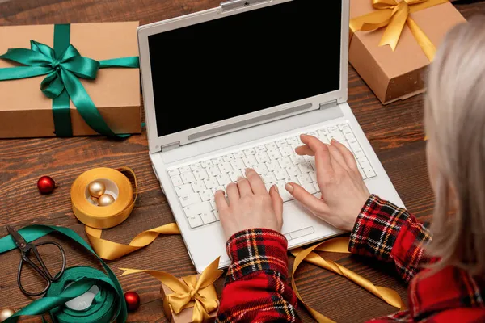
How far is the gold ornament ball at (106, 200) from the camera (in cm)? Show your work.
Edge pixels: (98, 200), (114, 200)
Actual size ~ 2.3 cm
Size in the image = 114 - 98 = 16 px
Focal length ~ 1160 px
Depth = focal length * actual size / size in the image = 1160 * 2.3 / 16 = 166.8 cm
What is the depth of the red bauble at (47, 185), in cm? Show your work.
Edge pixels: (36, 185), (56, 185)
Actual size ~ 2.7 cm
Size in the image = 56 - 36 = 20 px
Depth = focal length * actual size / size in the image = 1160 * 2.7 / 20 = 156.6 cm
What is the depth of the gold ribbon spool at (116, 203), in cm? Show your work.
Edge pixels: (95, 167), (140, 249)
Actual size ~ 12.9 cm
Size in the image = sqrt((140 - 95)**2 + (249 - 167)**2) = 94 px
Depth = focal length * actual size / size in the image = 1160 * 12.9 / 94 = 159.2 cm
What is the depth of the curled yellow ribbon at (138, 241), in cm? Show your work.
Edge pixels: (87, 237), (180, 234)
Actual size ~ 12.8 cm
Size in the image = sqrt((180 - 87)**2 + (237 - 234)**2) = 93 px
Depth = focal length * actual size / size in the image = 1160 * 12.8 / 93 = 159.7 cm
